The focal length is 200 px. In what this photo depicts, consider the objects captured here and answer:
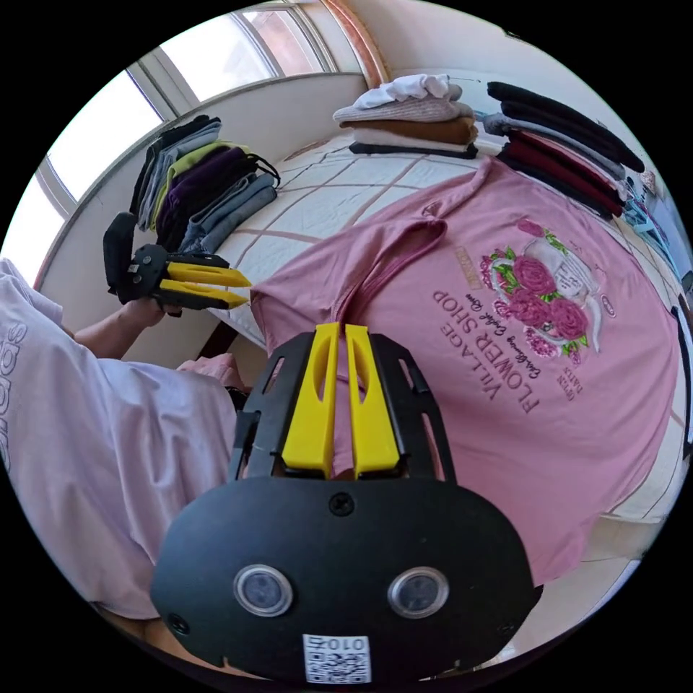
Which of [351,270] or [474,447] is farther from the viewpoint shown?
[351,270]

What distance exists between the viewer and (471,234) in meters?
0.202

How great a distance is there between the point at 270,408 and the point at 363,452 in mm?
39

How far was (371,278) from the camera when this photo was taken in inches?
8.43

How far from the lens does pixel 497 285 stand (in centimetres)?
17.1

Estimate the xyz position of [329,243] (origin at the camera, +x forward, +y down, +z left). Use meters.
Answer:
(0.243, -0.145, 0.021)

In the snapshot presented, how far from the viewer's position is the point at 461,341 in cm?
17.1

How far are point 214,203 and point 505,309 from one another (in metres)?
0.624

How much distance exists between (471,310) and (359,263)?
0.129 metres

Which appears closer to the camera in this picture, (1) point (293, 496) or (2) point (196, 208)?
(1) point (293, 496)

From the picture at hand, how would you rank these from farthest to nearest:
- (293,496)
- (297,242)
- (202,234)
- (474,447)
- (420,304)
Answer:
(202,234) → (297,242) → (420,304) → (474,447) → (293,496)

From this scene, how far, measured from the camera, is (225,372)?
0.471 m

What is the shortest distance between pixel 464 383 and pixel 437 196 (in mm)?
299

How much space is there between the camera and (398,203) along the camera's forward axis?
0.831ft

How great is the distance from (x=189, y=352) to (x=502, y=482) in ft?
4.845

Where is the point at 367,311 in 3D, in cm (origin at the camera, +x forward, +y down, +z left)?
(21.2, -4.6, -2.3)

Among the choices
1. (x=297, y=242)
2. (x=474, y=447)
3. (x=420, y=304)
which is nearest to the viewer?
(x=474, y=447)

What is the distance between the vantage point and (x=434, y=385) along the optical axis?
17.5 centimetres

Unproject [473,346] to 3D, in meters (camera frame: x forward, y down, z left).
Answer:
(0.166, -0.007, -0.118)

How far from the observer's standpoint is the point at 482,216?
0.210 metres

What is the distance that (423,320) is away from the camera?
0.189 metres

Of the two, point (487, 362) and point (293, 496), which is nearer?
point (293, 496)

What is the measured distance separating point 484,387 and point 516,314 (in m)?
0.081
